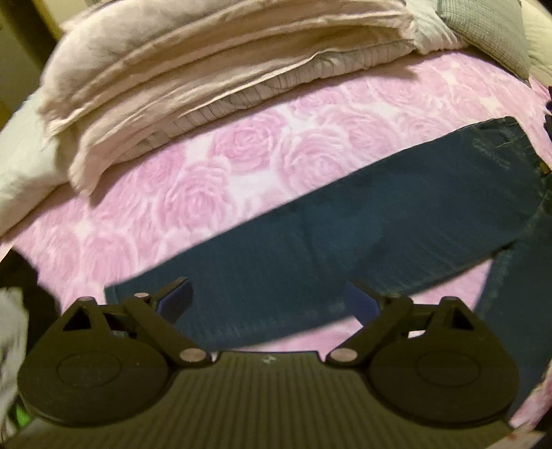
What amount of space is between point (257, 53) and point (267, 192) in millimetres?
240

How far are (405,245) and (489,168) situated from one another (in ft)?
0.834

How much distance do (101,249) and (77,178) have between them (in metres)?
0.134

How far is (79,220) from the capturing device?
40.2cm

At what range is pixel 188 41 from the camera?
0.961 feet

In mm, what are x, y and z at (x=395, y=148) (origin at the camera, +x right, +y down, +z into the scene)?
(201, -132, 376)

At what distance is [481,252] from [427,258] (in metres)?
0.098

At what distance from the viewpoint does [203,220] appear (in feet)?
1.202

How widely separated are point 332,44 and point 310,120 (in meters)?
0.163

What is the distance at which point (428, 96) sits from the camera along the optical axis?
420 millimetres

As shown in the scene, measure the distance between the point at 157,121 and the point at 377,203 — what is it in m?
0.371

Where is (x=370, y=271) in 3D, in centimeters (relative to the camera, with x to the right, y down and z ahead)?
(12.3, 5.3, 30.8)

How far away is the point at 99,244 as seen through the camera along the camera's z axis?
1.227 feet

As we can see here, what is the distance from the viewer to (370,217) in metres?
0.336

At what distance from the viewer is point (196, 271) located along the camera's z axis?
337mm

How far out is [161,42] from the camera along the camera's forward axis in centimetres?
27.7

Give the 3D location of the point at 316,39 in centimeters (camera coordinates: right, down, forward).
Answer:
(7.8, -33.9, 36.5)

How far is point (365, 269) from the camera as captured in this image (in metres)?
0.311
